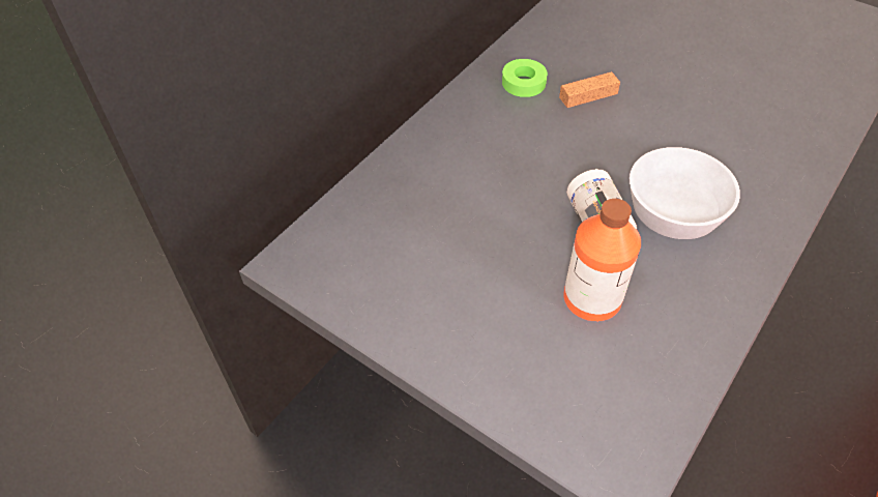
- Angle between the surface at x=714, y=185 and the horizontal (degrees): 72
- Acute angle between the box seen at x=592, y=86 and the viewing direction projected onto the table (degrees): 69
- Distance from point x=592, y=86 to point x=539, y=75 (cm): 8
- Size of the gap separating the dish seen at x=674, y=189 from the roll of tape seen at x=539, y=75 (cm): 21
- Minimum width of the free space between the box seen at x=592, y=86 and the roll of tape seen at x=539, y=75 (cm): 3
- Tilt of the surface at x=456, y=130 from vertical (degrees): 90
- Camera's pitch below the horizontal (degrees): 51
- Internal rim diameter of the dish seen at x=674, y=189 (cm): 13
